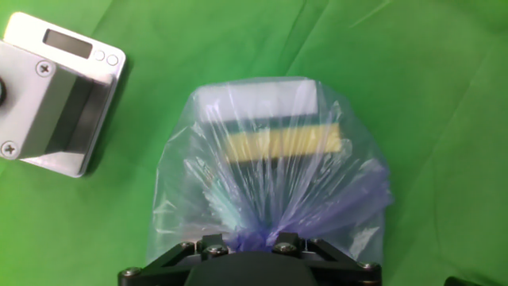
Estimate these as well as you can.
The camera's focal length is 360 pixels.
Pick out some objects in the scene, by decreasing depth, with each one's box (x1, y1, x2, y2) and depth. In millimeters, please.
yellow sponge: [224, 123, 341, 162], 287 mm
white rectangular block: [196, 79, 318, 122], 278 mm
silver digital scale: [0, 13, 126, 177], 264 mm
gray metal box: [0, 41, 79, 160], 249 mm

